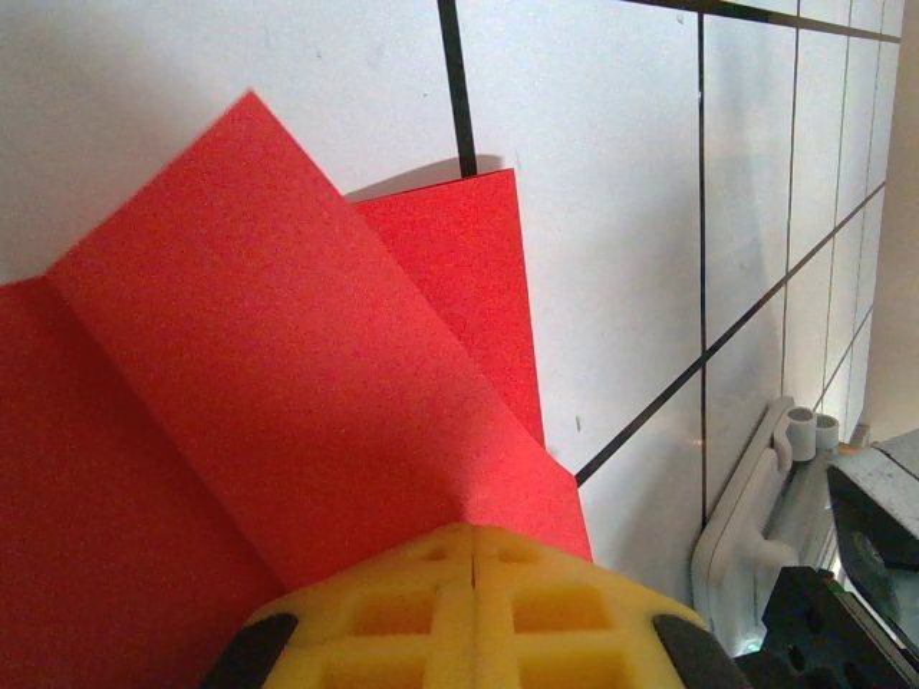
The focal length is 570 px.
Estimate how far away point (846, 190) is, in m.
0.328
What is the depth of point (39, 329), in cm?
5.0
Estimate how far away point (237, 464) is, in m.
0.064
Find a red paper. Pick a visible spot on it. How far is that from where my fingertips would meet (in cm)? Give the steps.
Where the fingertips would meet: pixel (465, 554), depth ≈ 9.4 cm
Red paper: pixel (276, 340), depth ≈ 6.5 cm
Forward = object depth - fingertip depth = 6.5 - 9.4 = -2.9 cm
Right of the fingertips ≈ -2.2 cm
Down from the fingertips ≈ -3.5 cm
Total distance = √(forward² + right² + down²) = √((-2.9)² + (-2.2)² + (-3.5)²) = 5.0 cm
